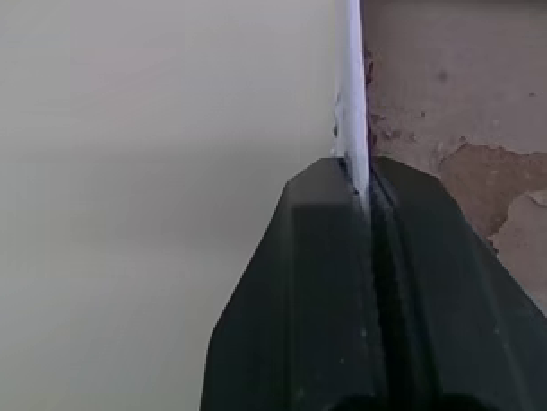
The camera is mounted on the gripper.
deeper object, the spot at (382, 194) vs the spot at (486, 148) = spot at (486, 148)
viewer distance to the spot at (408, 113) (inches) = 4.4
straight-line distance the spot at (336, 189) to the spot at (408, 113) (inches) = 1.5
